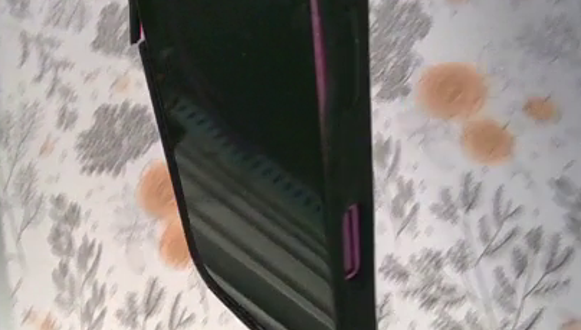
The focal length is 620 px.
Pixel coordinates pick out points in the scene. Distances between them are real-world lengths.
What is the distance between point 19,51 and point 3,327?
22.2cm

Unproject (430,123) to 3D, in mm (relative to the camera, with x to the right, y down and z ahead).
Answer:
(87, -26, 407)

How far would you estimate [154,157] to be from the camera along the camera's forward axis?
41.9 centimetres

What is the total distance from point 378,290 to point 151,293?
0.14 meters

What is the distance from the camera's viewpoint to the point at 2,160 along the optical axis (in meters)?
0.43

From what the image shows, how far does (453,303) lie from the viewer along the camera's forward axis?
35.7 cm

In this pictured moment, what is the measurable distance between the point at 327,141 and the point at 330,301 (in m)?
0.04

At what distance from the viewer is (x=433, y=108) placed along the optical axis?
0.41 metres

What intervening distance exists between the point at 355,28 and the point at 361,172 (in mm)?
28

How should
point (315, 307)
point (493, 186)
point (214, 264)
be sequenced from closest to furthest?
point (315, 307) → point (214, 264) → point (493, 186)

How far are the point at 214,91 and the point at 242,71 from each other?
1.4cm

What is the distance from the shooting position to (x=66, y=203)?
1.350ft

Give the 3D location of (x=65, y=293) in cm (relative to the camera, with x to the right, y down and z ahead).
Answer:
(-14.6, 8.3, 38.4)

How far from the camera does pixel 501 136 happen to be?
0.40 m

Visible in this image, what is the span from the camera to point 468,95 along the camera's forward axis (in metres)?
0.41

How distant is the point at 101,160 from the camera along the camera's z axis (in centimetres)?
42.4

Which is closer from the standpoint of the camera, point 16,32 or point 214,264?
point 214,264

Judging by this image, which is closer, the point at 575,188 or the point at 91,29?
the point at 575,188

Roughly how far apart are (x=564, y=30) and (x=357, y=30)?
0.36 metres

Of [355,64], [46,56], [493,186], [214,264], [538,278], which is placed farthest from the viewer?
[46,56]

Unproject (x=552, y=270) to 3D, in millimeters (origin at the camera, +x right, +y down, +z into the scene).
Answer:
(144, 59, 359)

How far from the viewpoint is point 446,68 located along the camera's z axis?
423 millimetres

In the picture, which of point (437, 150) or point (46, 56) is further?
point (46, 56)
